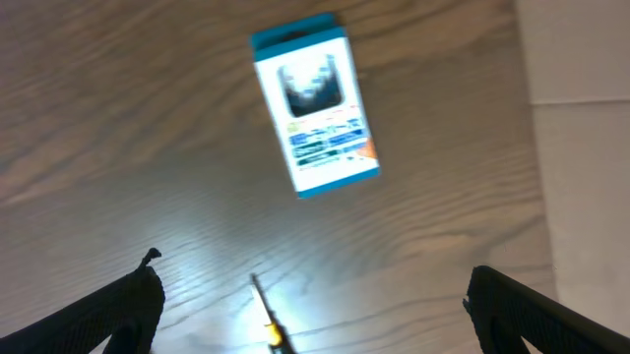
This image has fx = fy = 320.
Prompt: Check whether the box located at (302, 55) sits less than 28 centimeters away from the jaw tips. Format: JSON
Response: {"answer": true}

